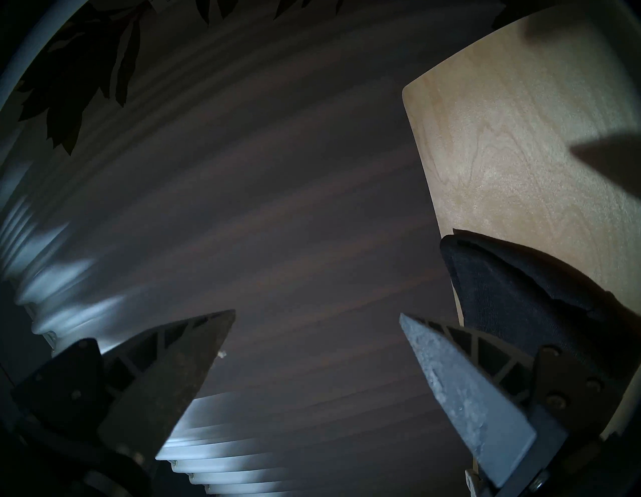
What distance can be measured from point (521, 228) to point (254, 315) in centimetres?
96.1

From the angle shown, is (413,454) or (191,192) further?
(413,454)

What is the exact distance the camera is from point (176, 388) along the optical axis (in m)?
0.066

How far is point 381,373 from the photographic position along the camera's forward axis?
110.5 cm

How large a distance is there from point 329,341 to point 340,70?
1010 millimetres

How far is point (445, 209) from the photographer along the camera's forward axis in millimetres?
304

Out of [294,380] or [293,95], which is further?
[294,380]

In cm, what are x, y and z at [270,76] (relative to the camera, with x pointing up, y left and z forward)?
(52.2, 14.2, 69.0)

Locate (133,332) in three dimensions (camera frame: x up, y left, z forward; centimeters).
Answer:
(-40.5, 87.0, 103.6)

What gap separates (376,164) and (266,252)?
49.2 centimetres

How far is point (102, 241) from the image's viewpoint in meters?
0.874

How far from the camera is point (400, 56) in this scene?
66.9 cm

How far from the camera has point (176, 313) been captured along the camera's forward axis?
989mm

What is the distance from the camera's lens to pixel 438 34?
63.7 centimetres

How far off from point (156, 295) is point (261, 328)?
463 millimetres

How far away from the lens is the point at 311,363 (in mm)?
1085

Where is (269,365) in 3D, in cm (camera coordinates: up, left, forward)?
(-54.6, 22.1, 109.0)

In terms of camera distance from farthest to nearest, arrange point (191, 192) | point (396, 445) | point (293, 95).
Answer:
1. point (396, 445)
2. point (191, 192)
3. point (293, 95)

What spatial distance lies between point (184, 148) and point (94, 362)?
0.885m

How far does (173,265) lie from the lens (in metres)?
0.907

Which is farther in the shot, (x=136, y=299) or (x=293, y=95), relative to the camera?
(x=136, y=299)

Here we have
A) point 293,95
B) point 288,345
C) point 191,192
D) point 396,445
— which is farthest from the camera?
point 396,445

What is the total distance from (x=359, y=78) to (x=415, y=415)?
1.589 meters
